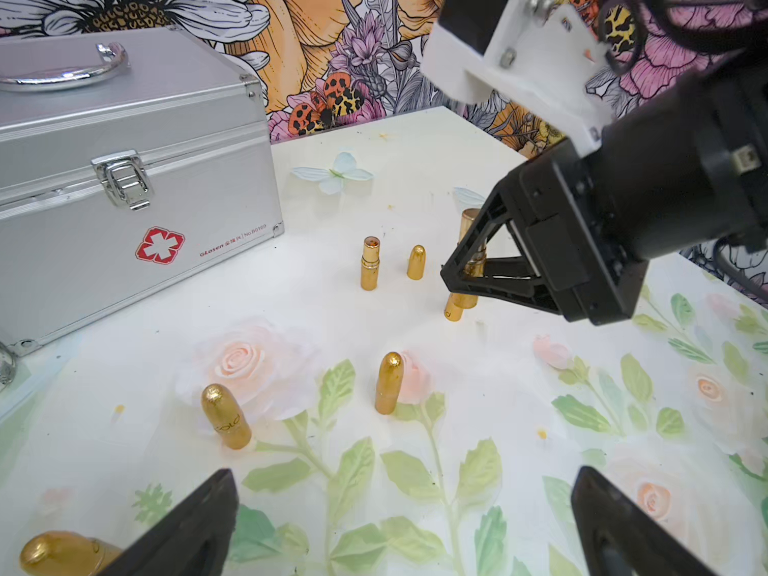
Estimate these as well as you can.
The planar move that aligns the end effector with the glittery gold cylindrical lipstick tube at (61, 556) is 0.169 m to the left and 0.094 m down.
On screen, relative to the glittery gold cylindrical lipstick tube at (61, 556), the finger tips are higher.
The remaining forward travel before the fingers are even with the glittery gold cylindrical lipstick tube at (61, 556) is 0.033 m.
